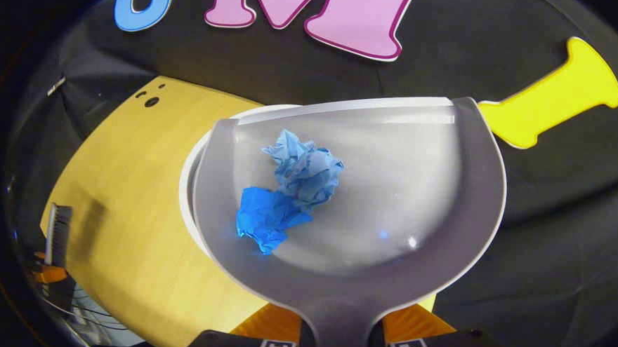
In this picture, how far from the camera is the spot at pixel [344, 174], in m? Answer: Roughly 0.153 meters.
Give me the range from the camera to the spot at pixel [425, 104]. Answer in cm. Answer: Roughly 14.2 centimeters.
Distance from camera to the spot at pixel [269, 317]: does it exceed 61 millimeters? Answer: Yes.
